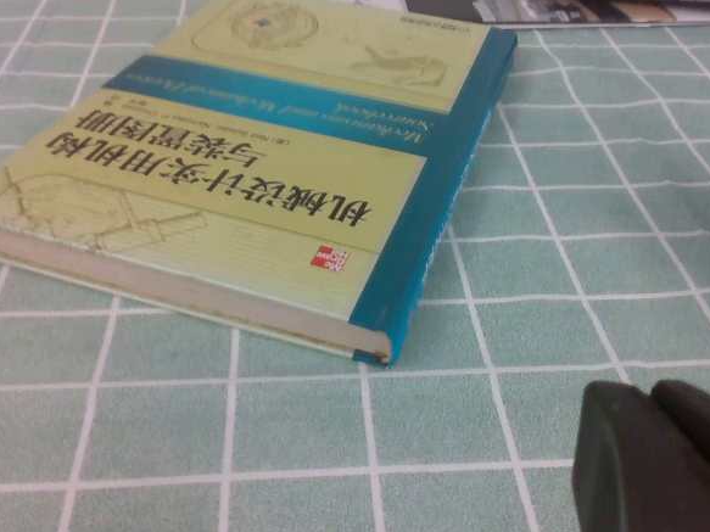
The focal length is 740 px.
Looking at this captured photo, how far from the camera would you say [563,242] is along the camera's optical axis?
0.340 m

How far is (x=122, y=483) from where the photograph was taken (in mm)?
240

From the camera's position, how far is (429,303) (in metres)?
0.307

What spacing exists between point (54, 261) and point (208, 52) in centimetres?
16.7

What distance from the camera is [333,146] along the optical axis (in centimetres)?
35.0

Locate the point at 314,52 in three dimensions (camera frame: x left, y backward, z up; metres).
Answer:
(0.023, -0.420, 0.120)

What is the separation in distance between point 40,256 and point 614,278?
9.53 inches

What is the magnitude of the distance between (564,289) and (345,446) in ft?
0.407

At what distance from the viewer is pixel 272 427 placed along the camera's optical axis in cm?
25.8

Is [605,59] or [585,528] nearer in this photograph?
[585,528]

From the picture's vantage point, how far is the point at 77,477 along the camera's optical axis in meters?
0.241

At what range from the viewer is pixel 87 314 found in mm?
296

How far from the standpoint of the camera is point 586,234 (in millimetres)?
345

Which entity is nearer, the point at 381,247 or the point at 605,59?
the point at 381,247

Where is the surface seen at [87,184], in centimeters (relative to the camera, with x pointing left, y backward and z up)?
(11.5, -32.1, 3.5)

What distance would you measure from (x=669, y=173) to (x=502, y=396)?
0.182 metres

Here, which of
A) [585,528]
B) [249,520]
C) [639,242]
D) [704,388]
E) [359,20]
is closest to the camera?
[585,528]

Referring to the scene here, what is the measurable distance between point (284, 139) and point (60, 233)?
111mm

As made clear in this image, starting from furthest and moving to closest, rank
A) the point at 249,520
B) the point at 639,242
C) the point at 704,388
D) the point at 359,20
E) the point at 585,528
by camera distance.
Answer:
the point at 359,20 → the point at 639,242 → the point at 704,388 → the point at 249,520 → the point at 585,528

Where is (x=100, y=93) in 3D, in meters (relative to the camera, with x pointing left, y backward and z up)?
(0.128, -0.377, 0.087)

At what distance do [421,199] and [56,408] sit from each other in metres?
0.168

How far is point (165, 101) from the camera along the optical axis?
37.4 cm

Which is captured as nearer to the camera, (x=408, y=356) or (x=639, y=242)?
(x=408, y=356)
